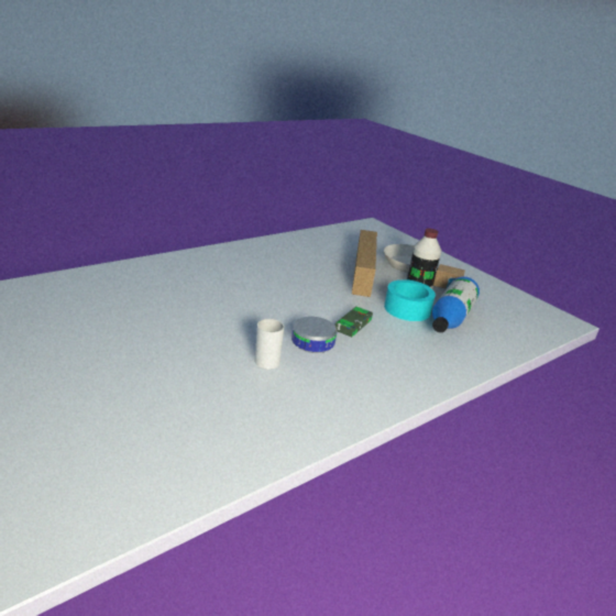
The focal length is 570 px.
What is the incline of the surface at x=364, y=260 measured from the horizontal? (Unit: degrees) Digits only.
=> 0
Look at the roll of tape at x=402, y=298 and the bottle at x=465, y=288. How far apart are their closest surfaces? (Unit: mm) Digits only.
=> 8
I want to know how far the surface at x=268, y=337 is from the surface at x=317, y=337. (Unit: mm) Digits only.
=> 114
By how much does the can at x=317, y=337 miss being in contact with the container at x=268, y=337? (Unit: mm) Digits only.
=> 50
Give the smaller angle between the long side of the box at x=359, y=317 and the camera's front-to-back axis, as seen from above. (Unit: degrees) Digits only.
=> 28
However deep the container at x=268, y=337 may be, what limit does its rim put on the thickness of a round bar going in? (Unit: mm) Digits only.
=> 43
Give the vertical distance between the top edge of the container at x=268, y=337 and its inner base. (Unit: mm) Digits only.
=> 70
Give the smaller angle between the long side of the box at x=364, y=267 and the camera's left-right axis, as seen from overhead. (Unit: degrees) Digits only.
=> 83
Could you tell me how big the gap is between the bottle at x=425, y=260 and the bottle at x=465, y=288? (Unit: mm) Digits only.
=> 44
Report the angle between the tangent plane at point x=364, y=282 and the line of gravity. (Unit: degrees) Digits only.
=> 0
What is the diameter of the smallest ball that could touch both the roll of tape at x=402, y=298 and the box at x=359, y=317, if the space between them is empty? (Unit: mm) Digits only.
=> 56
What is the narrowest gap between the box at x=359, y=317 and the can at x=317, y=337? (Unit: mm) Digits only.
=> 24
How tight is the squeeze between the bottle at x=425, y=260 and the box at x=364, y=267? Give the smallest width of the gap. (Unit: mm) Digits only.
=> 83
